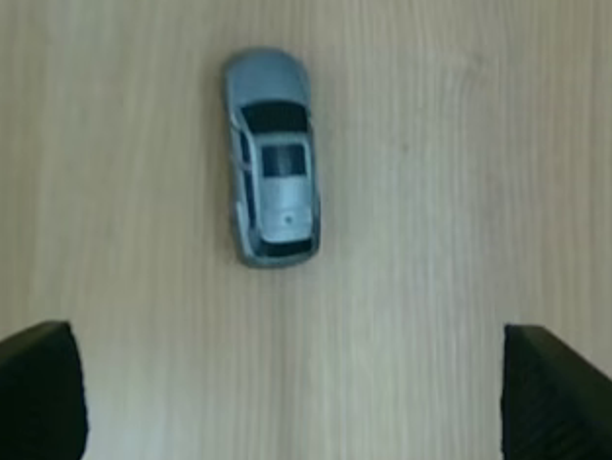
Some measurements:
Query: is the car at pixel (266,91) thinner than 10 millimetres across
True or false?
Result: False
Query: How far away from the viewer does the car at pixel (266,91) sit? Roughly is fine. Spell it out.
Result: Two hundred thirty-three millimetres
